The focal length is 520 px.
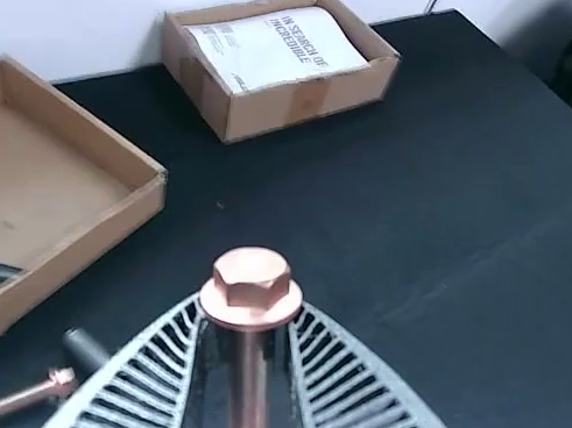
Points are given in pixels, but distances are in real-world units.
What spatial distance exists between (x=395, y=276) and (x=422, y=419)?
10.98 inches

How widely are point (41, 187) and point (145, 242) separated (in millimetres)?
70

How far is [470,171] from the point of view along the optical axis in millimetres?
431

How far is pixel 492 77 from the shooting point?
50.4cm

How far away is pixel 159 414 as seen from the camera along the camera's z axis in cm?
8.8

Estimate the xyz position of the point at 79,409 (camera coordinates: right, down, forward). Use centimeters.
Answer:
(-3.4, 3.2, 8.7)

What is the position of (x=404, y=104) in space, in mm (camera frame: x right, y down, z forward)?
(101, -94, 451)

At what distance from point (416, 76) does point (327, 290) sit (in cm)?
23.6

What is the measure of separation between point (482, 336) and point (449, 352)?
0.102 ft

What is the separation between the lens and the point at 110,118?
1.199 ft

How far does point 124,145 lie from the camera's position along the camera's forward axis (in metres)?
0.329

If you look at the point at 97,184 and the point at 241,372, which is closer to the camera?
the point at 241,372

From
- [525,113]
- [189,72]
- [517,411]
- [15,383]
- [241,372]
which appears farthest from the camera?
[525,113]

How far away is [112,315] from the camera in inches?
11.68

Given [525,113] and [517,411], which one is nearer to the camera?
[517,411]

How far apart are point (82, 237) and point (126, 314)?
4.9 cm

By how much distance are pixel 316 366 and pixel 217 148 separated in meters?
0.290

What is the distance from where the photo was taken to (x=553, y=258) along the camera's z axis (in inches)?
16.03

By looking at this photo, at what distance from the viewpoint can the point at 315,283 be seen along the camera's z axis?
340mm

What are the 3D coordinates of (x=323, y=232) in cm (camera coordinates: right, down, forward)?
(2.6, 1.2, 36.2)

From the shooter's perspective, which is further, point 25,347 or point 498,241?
point 498,241

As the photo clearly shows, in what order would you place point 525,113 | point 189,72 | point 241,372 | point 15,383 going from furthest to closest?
point 525,113 > point 189,72 > point 15,383 > point 241,372

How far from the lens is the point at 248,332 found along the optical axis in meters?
0.113
